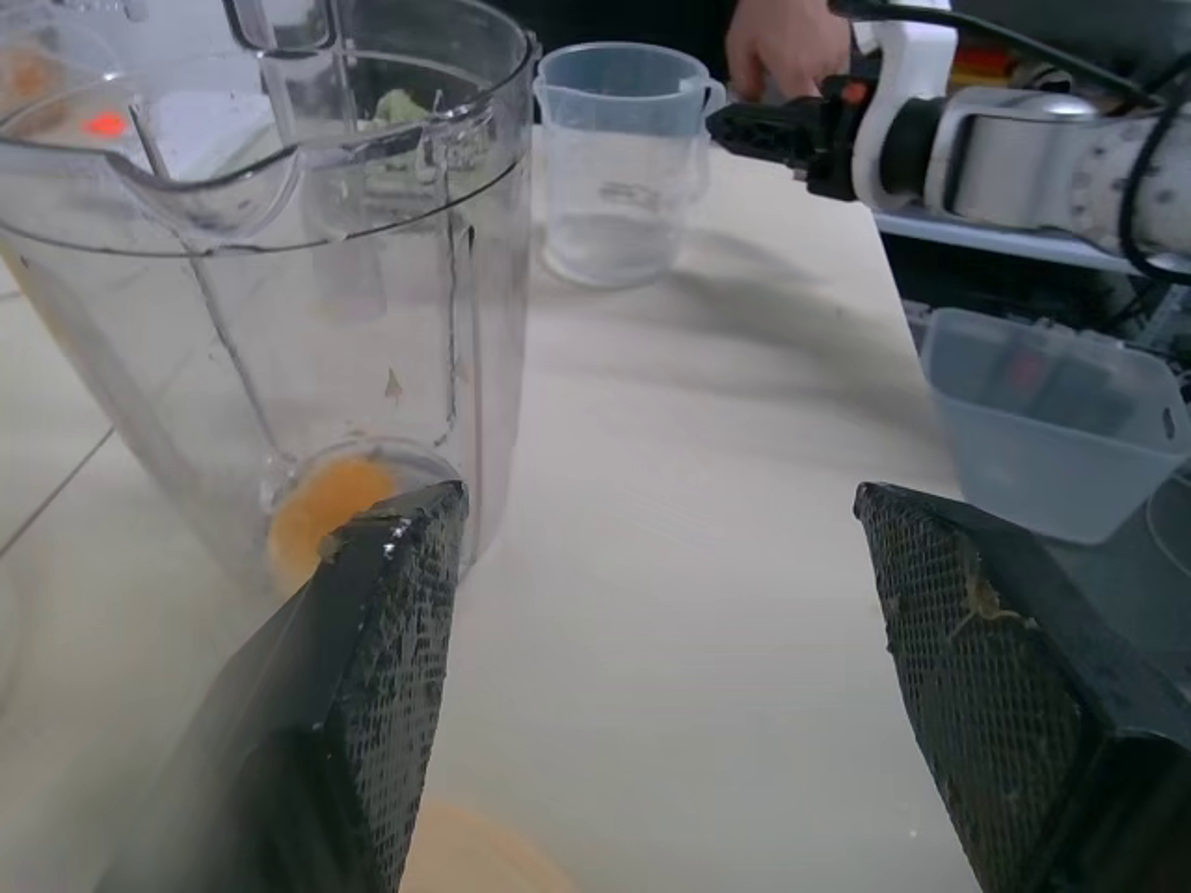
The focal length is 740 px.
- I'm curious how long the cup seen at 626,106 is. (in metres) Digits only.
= 0.133
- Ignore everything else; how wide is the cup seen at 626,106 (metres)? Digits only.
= 0.095
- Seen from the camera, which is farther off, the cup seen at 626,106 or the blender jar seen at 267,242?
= cup
